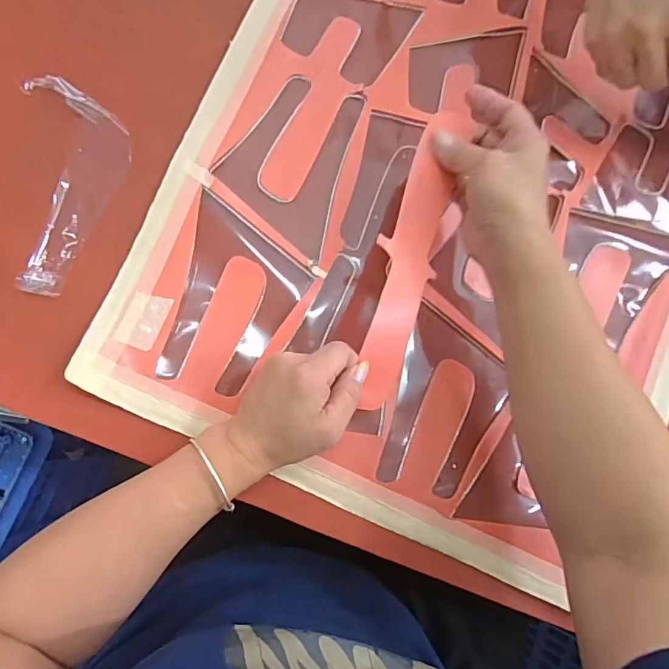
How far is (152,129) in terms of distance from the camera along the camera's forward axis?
0.40 meters

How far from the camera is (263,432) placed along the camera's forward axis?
316 millimetres

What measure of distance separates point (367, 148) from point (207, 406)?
25.9cm

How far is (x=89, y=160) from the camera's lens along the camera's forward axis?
0.38 m

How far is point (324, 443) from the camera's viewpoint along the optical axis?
31.5cm

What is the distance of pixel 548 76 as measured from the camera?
18.98 inches

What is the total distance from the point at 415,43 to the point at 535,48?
4.44 inches

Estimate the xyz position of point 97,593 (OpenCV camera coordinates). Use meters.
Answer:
(-0.144, 0.158, 0.255)

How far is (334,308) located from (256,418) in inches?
4.80

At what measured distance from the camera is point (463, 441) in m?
0.40

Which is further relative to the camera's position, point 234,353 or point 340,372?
point 234,353

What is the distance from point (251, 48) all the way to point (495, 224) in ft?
0.87

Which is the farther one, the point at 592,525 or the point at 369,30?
the point at 369,30

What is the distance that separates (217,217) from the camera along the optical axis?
1.285ft

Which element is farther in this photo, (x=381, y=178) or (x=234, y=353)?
(x=381, y=178)

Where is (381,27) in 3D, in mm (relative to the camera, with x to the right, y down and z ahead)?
(37, -271, 466)

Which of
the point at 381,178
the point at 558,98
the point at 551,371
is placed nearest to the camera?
the point at 551,371

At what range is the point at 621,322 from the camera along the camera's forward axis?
17.80 inches

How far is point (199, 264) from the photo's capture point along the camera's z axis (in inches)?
15.10

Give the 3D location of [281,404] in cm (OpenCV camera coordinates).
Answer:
(-3.8, 4.9, 31.4)

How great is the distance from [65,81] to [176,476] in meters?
0.34

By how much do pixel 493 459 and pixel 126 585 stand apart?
300 millimetres

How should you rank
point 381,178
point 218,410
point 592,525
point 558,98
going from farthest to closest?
1. point 558,98
2. point 381,178
3. point 218,410
4. point 592,525
